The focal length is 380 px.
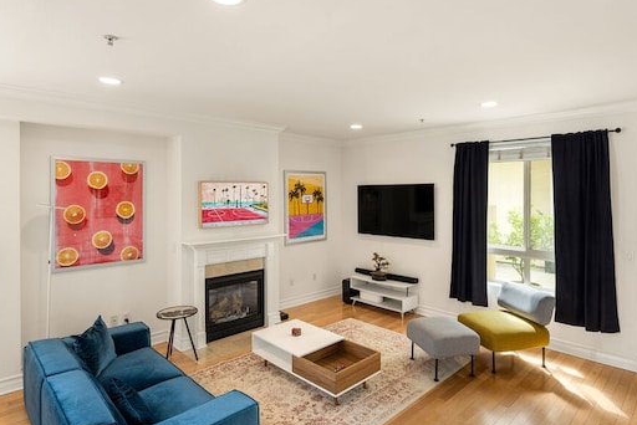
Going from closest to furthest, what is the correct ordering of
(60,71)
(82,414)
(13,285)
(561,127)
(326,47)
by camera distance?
1. (82,414)
2. (326,47)
3. (60,71)
4. (13,285)
5. (561,127)

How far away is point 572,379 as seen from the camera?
3.53 m

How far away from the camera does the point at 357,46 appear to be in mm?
2219

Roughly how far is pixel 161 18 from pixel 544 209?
4.24 metres

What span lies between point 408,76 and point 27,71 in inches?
109

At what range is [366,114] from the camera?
4.19m

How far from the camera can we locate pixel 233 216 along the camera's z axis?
465 centimetres

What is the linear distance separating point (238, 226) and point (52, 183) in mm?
1944

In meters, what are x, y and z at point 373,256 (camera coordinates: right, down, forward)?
(0.86, 0.67, 5.84)

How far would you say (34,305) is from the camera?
144 inches

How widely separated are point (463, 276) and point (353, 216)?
2091mm

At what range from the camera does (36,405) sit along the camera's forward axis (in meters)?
2.47

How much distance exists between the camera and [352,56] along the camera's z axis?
2385mm

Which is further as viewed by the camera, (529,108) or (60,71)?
(529,108)

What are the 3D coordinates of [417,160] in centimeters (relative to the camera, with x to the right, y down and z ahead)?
(142, -75, 536)

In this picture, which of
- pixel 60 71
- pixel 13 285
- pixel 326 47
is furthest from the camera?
pixel 13 285

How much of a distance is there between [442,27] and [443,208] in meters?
3.44

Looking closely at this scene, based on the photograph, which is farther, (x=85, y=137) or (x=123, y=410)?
(x=85, y=137)

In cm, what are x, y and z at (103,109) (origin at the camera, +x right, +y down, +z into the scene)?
(-207, -100, 365)

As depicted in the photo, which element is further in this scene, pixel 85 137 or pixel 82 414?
pixel 85 137

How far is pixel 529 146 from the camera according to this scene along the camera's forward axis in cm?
430

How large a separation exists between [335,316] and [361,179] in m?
2.19

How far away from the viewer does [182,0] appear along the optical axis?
168 cm
